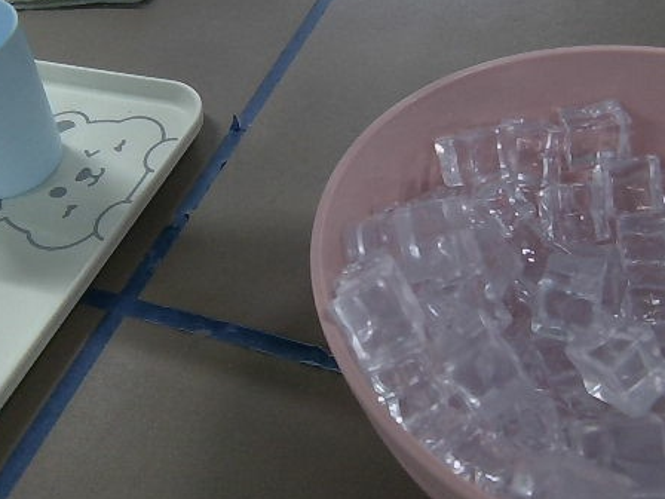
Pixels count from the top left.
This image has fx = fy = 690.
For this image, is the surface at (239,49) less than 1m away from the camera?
Yes
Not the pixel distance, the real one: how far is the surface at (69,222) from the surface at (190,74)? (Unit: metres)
0.132m
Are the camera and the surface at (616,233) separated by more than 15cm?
Yes
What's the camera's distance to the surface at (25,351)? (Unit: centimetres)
30.0cm
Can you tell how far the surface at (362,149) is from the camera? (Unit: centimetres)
25.5cm
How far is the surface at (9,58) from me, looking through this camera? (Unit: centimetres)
33.5cm
